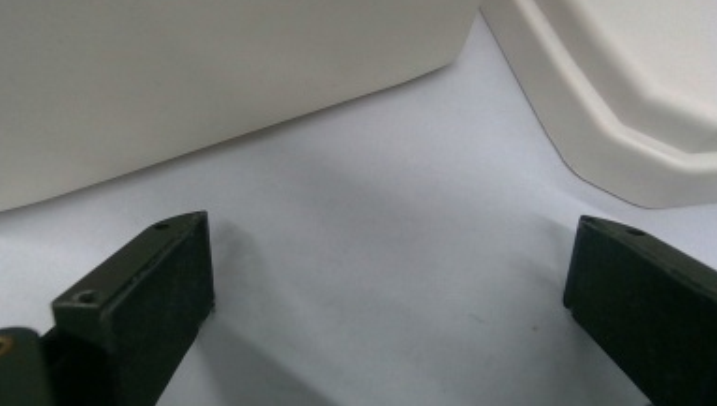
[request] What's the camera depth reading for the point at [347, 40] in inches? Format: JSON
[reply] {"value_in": 4.3}
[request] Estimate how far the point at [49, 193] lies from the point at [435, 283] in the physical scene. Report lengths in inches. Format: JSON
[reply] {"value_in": 4.2}
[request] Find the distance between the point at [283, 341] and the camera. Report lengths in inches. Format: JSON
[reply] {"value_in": 4.0}
